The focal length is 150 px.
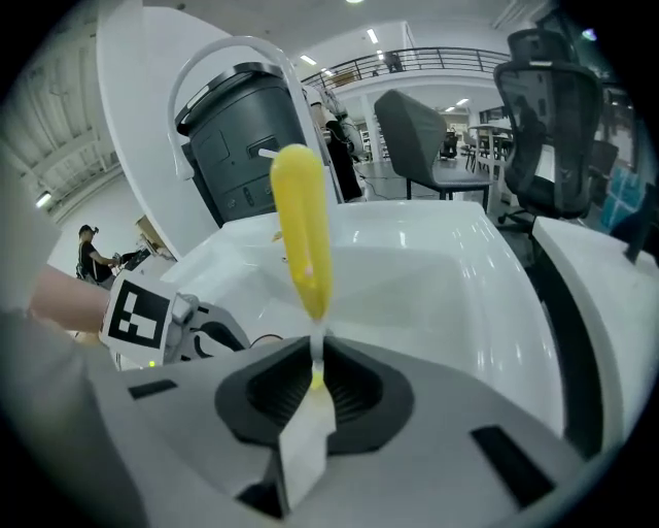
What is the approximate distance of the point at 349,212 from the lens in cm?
28.1

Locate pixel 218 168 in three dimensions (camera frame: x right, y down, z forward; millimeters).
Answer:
(-445, -403, 535)

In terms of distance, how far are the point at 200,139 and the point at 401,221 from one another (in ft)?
2.736

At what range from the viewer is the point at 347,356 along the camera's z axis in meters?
0.076

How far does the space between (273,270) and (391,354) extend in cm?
31.3

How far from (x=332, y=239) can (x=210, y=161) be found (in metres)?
0.697

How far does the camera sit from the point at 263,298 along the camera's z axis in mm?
363

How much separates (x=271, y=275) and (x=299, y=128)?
1.782ft

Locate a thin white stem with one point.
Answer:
[317, 345]

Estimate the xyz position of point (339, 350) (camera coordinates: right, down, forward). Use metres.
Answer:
(0.010, 0.050, 0.082)

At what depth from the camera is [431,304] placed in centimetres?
18.6

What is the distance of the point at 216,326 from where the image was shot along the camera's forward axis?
17.6cm

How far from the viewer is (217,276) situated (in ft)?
1.164

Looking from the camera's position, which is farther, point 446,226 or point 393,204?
point 393,204

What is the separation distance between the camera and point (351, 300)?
278 mm

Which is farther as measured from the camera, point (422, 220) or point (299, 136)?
point (299, 136)

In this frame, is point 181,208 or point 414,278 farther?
point 181,208

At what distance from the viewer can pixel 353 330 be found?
0.280 meters
